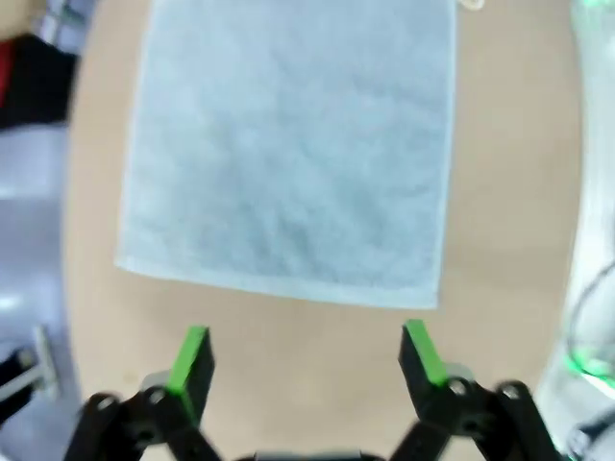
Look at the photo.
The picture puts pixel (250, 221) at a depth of 13.3 inches.
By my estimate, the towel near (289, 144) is 12.7 inches from the camera.
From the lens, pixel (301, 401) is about 14.0 inches away.
